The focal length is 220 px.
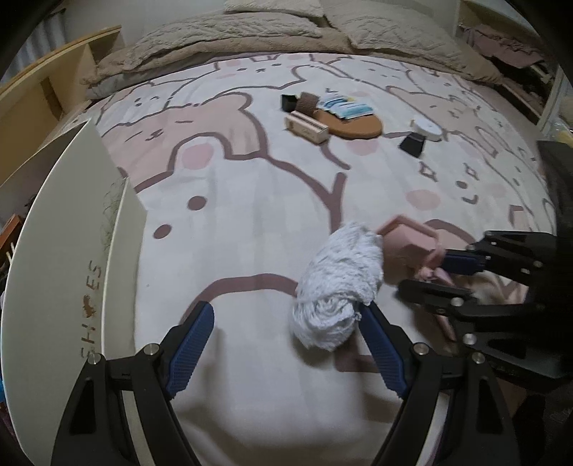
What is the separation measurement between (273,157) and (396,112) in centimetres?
25.0

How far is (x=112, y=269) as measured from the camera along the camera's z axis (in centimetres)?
12.1

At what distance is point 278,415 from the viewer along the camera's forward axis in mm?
107

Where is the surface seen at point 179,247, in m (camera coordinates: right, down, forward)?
(-0.089, 0.001, 0.173)

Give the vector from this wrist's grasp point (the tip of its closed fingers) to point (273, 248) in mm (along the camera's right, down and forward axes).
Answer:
(-8, -33, 40)

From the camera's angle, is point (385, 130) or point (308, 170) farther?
point (385, 130)

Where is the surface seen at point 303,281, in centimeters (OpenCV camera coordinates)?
(1.1, 1.9, 12.0)

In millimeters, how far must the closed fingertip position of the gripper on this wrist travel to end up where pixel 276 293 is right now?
21

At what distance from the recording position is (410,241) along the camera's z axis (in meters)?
0.12

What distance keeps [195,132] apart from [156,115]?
0.466ft

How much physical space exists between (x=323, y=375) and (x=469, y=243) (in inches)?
7.28

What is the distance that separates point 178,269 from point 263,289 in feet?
0.23

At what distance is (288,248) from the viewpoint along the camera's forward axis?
170mm

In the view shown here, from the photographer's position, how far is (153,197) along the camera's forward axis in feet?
0.68

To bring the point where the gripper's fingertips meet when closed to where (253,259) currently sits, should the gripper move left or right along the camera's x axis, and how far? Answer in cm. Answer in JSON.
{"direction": "left", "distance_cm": 2.3}

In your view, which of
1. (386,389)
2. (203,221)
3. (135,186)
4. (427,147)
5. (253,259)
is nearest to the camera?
(386,389)

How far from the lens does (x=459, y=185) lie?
0.20m

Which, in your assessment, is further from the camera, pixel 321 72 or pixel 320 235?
pixel 321 72

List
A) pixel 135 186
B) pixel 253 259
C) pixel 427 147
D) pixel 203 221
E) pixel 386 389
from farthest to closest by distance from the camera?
1. pixel 427 147
2. pixel 135 186
3. pixel 203 221
4. pixel 253 259
5. pixel 386 389

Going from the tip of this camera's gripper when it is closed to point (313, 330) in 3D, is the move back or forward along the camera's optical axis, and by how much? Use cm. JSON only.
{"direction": "back", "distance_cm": 2.6}

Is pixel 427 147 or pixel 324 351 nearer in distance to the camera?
pixel 324 351

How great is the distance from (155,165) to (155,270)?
6.22 inches

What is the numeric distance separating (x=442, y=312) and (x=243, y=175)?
0.21 meters

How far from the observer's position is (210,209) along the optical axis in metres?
0.19

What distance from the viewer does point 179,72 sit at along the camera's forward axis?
439 mm

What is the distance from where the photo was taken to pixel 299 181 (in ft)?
0.68

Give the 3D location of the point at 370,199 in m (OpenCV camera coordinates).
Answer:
(0.080, -0.043, 0.192)
